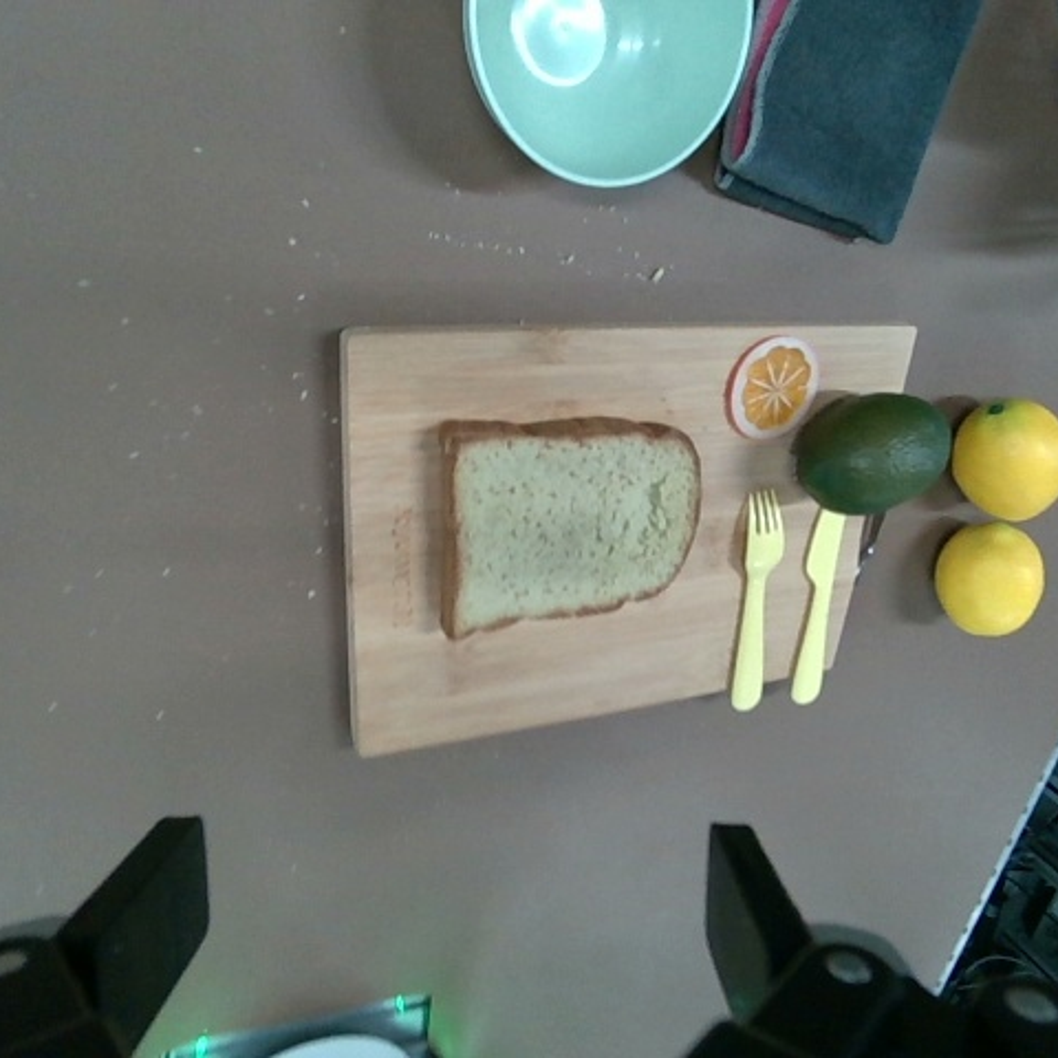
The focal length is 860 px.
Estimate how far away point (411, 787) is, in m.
0.52
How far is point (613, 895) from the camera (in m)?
0.63
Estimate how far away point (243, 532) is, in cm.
41.6
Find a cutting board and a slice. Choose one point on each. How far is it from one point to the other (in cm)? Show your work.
Cutting board: pixel (424, 688), depth ≈ 47.5 cm
Slice: pixel (571, 512), depth ≈ 43.8 cm
Offset in the image plane ≈ 12.6 cm
Depth offset = 47.5 − 43.8 = 3.7 cm
Total distance = √(offset in the image plane² + depth offset²) = √(12.6² + 3.7²) = 13.1 cm
